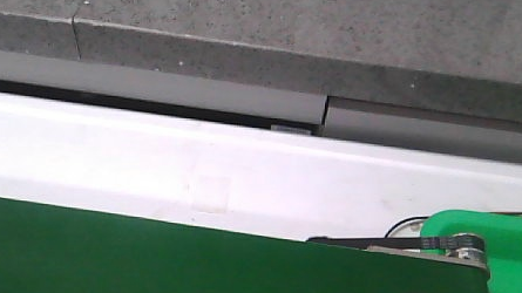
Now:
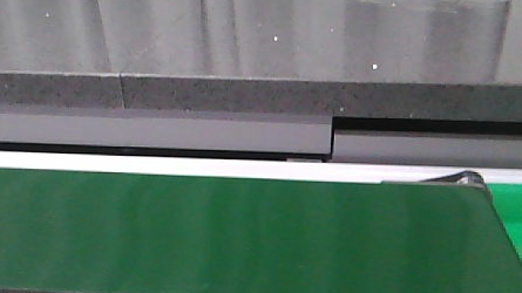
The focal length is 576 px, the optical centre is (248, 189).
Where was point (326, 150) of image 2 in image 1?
[318, 121]
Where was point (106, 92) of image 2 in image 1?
[56, 38]
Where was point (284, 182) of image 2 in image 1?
[258, 237]
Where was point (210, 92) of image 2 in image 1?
[184, 53]
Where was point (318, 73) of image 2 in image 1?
[318, 39]
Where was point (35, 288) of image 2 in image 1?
out of view
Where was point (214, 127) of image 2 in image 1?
[188, 84]
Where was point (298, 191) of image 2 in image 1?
[273, 257]
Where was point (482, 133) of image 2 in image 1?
[498, 120]
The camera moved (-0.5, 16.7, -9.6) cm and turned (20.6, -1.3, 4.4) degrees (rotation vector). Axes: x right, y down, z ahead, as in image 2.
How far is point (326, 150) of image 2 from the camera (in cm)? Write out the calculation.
Same point in image 1: (318, 121)
Lens distortion: small
With the camera's turn undone = (318, 121) rotated by (-20.6, 1.3, -4.4) degrees = (336, 325)
Shift in y = 325 - 150 = 175 px
Pixels from centre = 325 - 189 = 136 px
Depth = (focal length · move down - pixels from centre · move ahead) / shift = (576 · 16.7 - 136 · (-9.6)) / 175 = (9619.2 - (-1305.6)) / 175 = 10924.8 / 175 = 62.4 cm
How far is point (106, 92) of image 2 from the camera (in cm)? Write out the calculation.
Same point in image 1: (56, 38)
Lens distortion: small
With the camera's turn undone = (56, 38) rotated by (-20.6, 1.3, -4.4) degrees = (72, 263)
Shift in y = 263 - 92 = 171 px
Pixels from centre = 263 - 189 = 74 px
Depth = (focal length · move down - pixels from centre · move ahead) / shift = (576 · 16.7 - 74 · (-9.6)) / 171 = (9619.2 - (-710.4)) / 171 = 10329.6 / 171 = 60.4 cm
